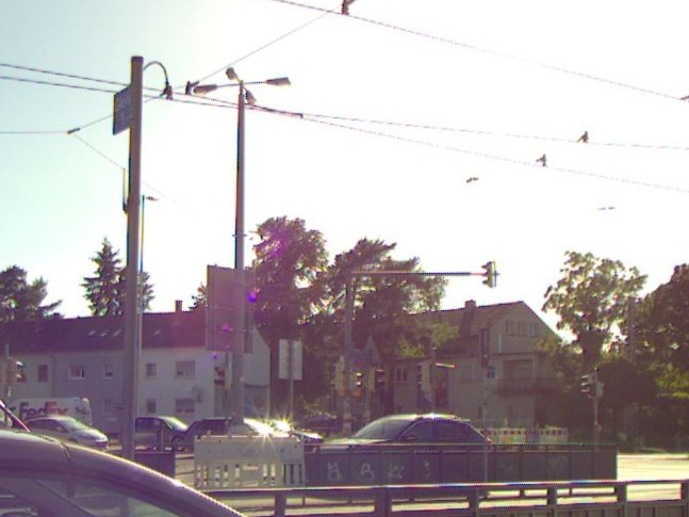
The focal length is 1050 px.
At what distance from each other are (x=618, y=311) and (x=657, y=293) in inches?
472

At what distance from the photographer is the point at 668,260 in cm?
7512

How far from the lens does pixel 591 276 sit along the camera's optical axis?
7769cm

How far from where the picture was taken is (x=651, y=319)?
75.9 m

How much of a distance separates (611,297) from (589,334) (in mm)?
3769

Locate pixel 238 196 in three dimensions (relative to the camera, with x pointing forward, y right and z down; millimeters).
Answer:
(35369, -3637, -1943)

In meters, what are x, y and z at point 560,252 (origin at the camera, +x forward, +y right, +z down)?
(80.91, 15.26, -0.14)

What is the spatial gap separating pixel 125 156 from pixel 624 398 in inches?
2688

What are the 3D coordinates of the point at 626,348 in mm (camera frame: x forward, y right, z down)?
(70547, 17548, 5735)

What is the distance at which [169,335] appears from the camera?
257 feet

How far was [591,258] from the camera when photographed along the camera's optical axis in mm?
80054

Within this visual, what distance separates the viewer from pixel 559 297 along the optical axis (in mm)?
79900

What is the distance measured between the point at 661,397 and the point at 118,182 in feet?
269

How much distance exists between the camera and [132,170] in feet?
16.7

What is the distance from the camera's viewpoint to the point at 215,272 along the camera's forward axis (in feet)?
115

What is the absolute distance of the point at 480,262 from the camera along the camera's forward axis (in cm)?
3900
